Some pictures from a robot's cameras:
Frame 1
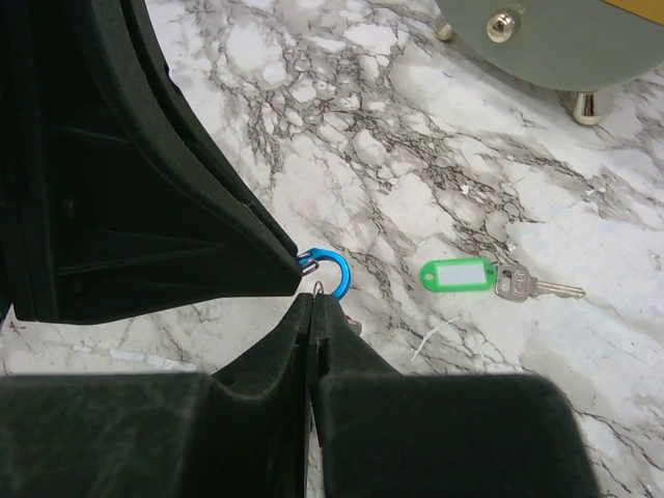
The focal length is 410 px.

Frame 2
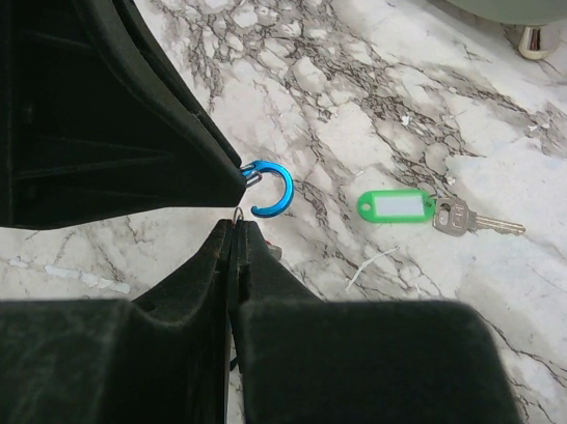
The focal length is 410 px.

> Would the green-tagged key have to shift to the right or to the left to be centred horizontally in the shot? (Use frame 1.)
left
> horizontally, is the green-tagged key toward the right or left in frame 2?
right
